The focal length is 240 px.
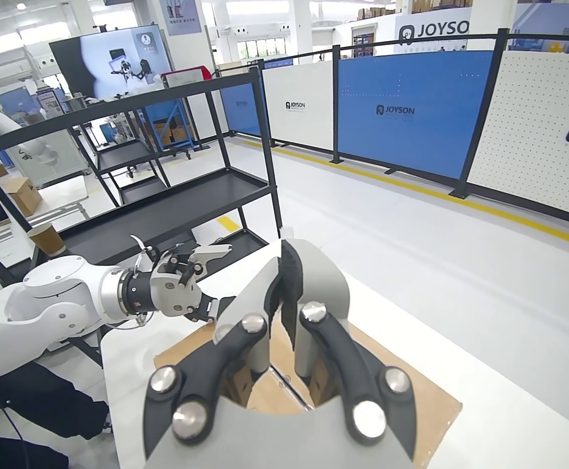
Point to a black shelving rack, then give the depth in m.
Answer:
(203, 192), 0.907 m

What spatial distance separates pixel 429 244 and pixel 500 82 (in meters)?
1.25

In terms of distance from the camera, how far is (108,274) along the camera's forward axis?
1.066ft

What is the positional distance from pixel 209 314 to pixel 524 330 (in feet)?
4.67

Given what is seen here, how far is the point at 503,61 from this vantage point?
1472mm

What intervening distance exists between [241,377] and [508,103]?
235.6 centimetres

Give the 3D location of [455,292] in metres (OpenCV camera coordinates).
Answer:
(0.900, 0.316, 1.225)

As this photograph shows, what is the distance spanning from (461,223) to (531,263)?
1.581 feet

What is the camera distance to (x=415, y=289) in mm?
1268

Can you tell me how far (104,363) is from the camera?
500mm

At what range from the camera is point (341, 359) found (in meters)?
0.07

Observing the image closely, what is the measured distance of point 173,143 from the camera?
9.854 feet

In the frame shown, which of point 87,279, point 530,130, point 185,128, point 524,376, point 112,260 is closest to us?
point 87,279

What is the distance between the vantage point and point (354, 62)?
2151mm

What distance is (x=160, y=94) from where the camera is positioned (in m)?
0.59

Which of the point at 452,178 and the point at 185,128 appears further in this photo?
the point at 185,128

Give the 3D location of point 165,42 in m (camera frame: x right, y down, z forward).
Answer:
(-1.471, -2.345, 2.927)

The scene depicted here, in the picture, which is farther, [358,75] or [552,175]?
[358,75]
